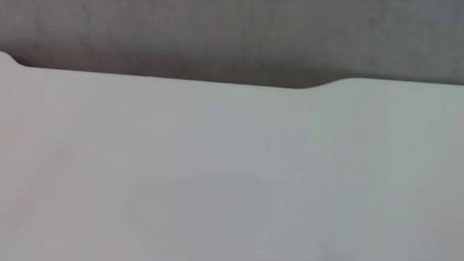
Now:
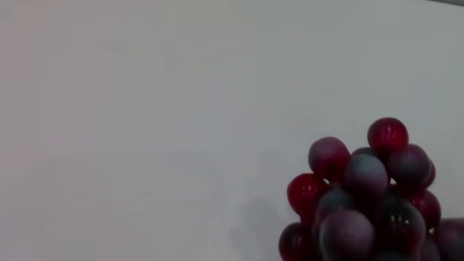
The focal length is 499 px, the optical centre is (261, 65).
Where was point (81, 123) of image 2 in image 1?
out of view
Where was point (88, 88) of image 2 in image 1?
[140, 233]
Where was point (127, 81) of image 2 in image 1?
[174, 220]
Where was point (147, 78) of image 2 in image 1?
[191, 214]
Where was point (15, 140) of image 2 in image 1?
out of view
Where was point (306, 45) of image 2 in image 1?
[335, 155]
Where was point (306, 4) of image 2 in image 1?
[332, 105]
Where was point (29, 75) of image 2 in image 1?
[89, 225]
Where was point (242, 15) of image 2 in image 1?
[273, 127]
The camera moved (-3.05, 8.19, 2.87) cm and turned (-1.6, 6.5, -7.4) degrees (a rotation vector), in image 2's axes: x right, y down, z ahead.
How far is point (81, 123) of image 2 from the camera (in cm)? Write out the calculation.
Match in image 1: out of view, so can't triangulate
Depth ~ 30.4 cm
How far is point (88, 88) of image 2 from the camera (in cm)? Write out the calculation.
Match in image 1: (140, 233)
Lens distortion: small
Without the rotation = (140, 233) rotated by (1.6, -6.5, 7.4) degrees = (59, 202)
Disparity in y = 202 - 88 = 114 px
Pixels from centre = 202 - 65 = 137 px
Depth = (focal length * move down - pixels from centre * move ahead) / disparity = (499 * 8.19 - 137 * 2.87) / 114 = (4086.81 - 393.19) / 114 = 3693.62 / 114 = 32.4 cm
